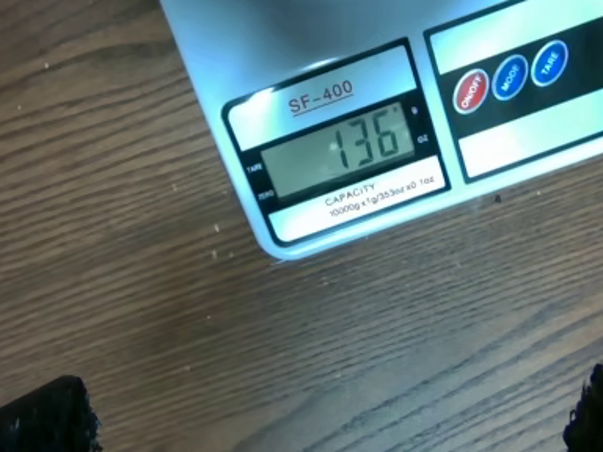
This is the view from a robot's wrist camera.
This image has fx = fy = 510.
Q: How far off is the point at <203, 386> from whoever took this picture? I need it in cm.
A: Approx. 22.0 cm
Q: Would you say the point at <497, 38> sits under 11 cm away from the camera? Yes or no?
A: No
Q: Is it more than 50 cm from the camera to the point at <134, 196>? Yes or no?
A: No
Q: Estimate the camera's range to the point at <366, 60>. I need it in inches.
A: Approx. 6.8 in
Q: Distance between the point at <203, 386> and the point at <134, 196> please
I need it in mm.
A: Approx. 84 mm
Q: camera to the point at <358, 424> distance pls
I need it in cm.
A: Approx. 21.9 cm
